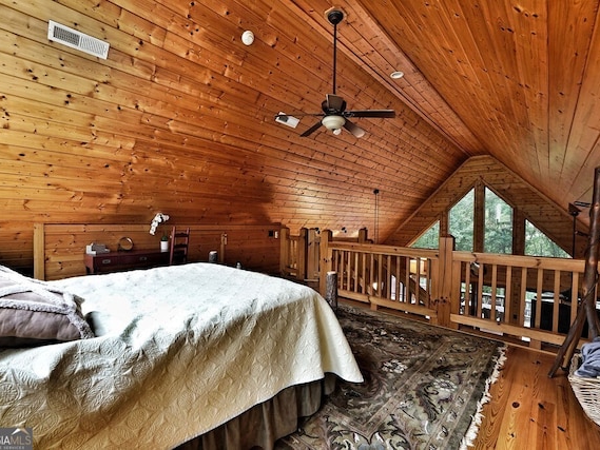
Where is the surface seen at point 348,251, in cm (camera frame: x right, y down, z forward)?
(68, 37, 419)

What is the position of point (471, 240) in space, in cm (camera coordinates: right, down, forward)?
(435, 40, 750)

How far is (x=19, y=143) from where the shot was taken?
8.97 feet

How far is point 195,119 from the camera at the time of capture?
3.35 metres

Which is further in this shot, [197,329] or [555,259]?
[555,259]

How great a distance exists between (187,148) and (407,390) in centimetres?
337

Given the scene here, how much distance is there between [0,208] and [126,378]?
10.6 ft

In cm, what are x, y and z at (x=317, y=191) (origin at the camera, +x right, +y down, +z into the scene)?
(34, -64, 568)

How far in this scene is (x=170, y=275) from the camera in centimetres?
237

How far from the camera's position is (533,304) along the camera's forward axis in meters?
5.30

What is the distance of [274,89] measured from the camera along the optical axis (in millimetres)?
3425

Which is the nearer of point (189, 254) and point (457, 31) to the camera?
point (457, 31)

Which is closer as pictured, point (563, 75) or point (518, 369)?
point (563, 75)

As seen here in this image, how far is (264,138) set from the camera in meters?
4.03

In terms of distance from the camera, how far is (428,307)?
3.47m

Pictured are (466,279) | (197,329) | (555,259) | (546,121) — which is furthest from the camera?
(466,279)

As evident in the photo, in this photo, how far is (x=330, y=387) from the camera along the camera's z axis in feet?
6.48

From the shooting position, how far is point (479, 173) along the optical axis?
735 cm

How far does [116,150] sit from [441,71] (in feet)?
11.0

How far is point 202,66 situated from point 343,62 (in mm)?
1513

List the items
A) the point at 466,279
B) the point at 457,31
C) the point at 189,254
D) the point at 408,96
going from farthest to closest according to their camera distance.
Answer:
1. the point at 189,254
2. the point at 408,96
3. the point at 466,279
4. the point at 457,31

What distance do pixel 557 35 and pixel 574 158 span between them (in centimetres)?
184

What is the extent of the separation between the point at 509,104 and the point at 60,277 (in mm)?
5030
